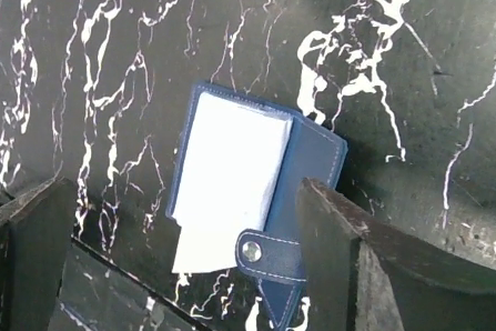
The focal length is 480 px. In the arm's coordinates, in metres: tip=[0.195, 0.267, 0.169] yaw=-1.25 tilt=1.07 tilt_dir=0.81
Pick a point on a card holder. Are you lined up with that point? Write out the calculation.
Card holder: pixel (315, 149)
Spot straight below the gripper: (370, 165)
Offset right in the image ≈ -0.027 m
Offset up in the image ≈ 0.009 m
Image right, in the arm's axes = (cos(yaw), sin(yaw)) = (cos(-1.25), sin(-1.25)) = (0.315, -0.949)
Image up, in the arm's axes = (-sin(yaw), cos(yaw)) = (0.949, 0.315)
Move = offset right * image right + offset up * image up = -0.027 * (0.315, -0.949) + 0.009 * (0.949, 0.315) = (0.000, 0.028) m
Target = tip + move = (0.195, 0.267) + (0.000, 0.028) = (0.195, 0.295) m
Distance to move = sqrt(0.000^2 + 0.028^2) = 0.028 m
Lined up (within 0.02 m)? 0.028 >= 0.02, so no
